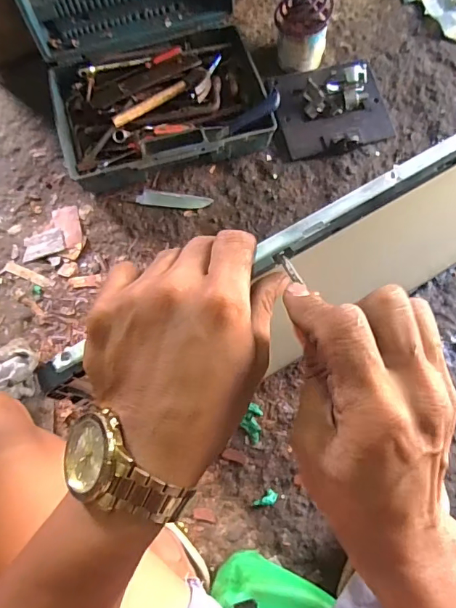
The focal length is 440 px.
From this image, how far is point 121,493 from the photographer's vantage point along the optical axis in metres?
0.207

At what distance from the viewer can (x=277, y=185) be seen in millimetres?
924

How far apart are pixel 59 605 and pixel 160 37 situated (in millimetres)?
1040

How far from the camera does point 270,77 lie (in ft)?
3.193

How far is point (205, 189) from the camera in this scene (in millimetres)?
921

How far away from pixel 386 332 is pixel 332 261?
0.611 metres

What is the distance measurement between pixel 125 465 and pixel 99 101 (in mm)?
946

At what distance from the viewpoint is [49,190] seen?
36.73 inches

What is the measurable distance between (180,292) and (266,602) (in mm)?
513

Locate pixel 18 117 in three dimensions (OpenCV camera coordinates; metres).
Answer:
(-0.465, -0.413, 0.981)

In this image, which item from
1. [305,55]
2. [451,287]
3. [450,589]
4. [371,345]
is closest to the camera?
[371,345]

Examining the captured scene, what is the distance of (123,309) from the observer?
213 millimetres

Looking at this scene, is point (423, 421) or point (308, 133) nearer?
point (423, 421)

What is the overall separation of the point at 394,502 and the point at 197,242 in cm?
15.9

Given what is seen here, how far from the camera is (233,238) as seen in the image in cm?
23.5

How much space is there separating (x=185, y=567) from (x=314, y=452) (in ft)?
1.662

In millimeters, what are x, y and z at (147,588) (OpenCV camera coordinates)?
(-70, 245, 380)

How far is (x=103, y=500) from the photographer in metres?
0.205

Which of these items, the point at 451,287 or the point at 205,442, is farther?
the point at 451,287

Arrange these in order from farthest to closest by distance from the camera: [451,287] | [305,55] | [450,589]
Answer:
[305,55]
[451,287]
[450,589]

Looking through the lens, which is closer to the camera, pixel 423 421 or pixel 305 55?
pixel 423 421

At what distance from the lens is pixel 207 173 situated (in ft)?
3.058

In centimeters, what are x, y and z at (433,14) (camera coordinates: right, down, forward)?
(47.9, -67.4, 102.9)
